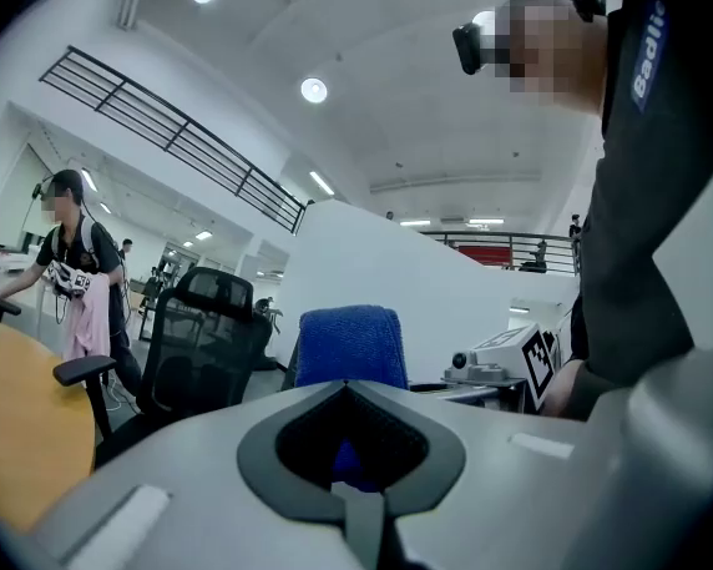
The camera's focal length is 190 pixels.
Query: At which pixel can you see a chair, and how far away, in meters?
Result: (x=197, y=339), 0.60 meters
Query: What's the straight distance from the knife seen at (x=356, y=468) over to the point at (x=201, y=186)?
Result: not in this picture
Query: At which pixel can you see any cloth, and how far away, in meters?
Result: (x=347, y=346), 0.14 meters
